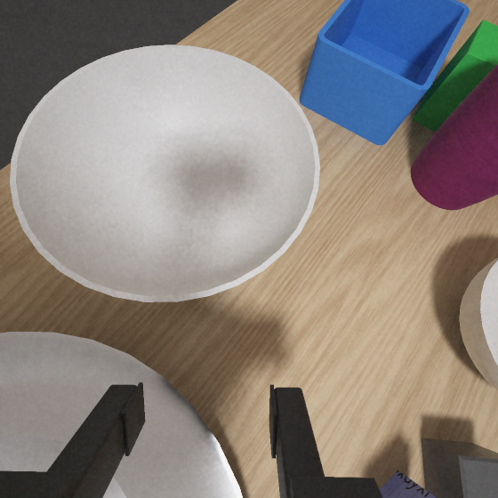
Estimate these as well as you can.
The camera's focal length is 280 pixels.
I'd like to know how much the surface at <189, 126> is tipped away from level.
37 deg
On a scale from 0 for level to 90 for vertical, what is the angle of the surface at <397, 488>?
90 deg
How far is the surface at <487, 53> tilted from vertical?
90 deg
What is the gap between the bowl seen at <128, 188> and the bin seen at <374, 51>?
5.0 cm
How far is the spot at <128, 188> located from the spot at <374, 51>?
26.7 cm
